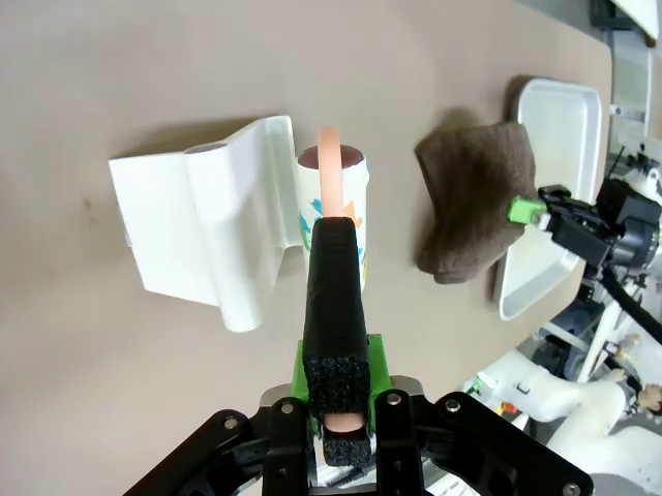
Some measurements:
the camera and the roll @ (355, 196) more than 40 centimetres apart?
no
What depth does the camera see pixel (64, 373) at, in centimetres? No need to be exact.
about 24 centimetres
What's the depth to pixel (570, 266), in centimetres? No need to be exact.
about 66 centimetres
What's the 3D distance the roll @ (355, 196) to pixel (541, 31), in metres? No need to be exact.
about 0.43 metres
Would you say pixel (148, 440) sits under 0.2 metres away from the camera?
no
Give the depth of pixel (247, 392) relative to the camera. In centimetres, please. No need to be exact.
about 35 centimetres
